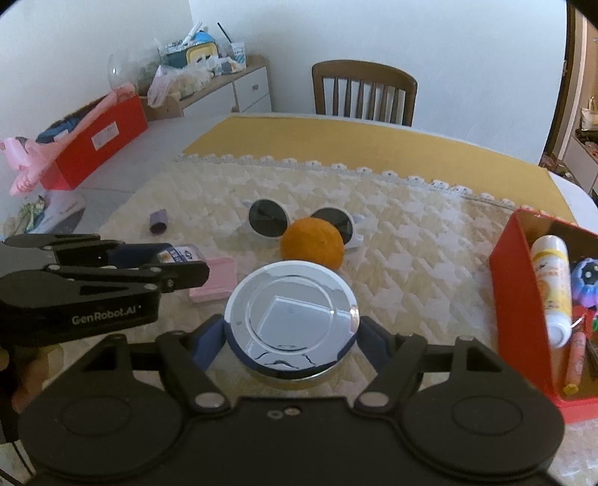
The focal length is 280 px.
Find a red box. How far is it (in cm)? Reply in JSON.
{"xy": [79, 159], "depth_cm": 44.4}
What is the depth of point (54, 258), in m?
0.119
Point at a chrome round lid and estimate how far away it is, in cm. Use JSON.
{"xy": [291, 316], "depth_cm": 12.7}
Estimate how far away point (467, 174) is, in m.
0.331
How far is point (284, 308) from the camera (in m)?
0.130
